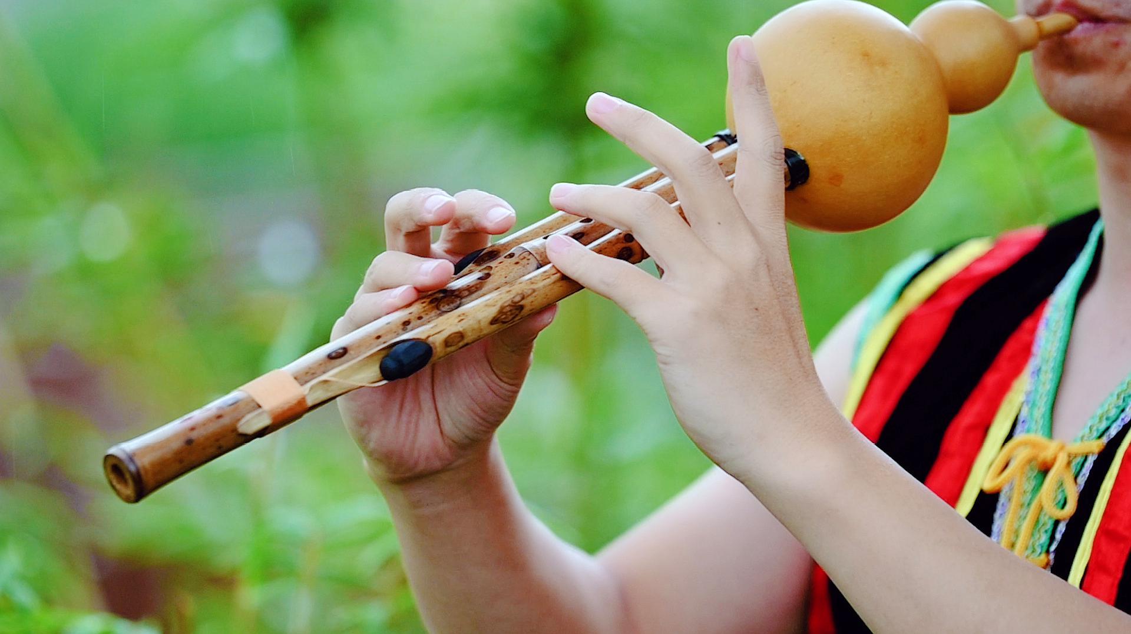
Input: I'm curious how wide the bamboo pipe located at [386, 336] is.
Output: 0.021 meters.
Input: I'm curious how wide the beige tape wrap is.
Output: 0.020 meters.
Input: I'm curious how wide the yellow cord knot is.
Output: 0.046 meters.
Input: wondering how long the bamboo pipe located at [386, 336] is
Output: 0.292 meters.
Input: How long is the beige tape wrap physically?
Output: 0.029 meters.
